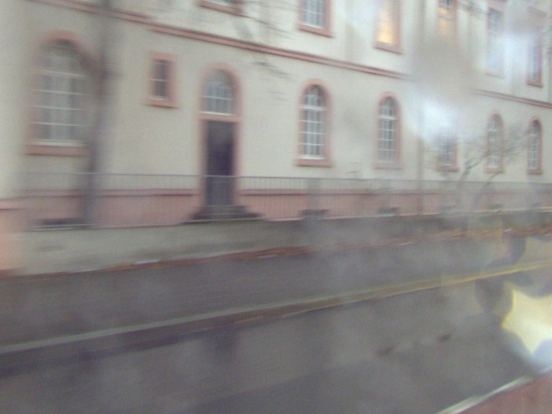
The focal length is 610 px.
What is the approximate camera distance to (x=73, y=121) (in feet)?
41.6

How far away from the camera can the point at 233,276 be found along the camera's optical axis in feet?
28.9

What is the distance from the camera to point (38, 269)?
8320mm

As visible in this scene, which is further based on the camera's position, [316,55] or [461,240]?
[316,55]

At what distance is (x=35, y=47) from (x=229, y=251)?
18.4 feet

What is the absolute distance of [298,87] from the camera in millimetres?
17467

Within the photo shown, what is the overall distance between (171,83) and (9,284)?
7956mm

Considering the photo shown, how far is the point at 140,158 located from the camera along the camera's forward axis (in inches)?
536

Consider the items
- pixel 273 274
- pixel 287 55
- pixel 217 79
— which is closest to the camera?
pixel 273 274

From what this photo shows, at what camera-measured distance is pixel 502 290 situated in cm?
902

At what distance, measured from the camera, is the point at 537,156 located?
28.1 metres

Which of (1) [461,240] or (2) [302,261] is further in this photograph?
(1) [461,240]

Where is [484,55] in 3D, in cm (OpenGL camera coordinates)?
(815, 572, -2445)

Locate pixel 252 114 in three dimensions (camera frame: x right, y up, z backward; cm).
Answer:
(-65, 237, -1635)

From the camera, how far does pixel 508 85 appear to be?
84.6ft

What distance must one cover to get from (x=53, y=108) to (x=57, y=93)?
30cm

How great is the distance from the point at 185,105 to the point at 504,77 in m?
16.0

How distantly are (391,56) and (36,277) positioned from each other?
15.3 metres

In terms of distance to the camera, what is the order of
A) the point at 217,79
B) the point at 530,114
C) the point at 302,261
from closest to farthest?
the point at 302,261, the point at 217,79, the point at 530,114

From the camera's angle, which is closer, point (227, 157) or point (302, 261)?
point (302, 261)

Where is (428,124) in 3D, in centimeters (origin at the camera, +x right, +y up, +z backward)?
(534, 279, -2192)

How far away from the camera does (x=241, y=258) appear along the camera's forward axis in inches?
411

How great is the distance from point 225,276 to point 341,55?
1163 cm
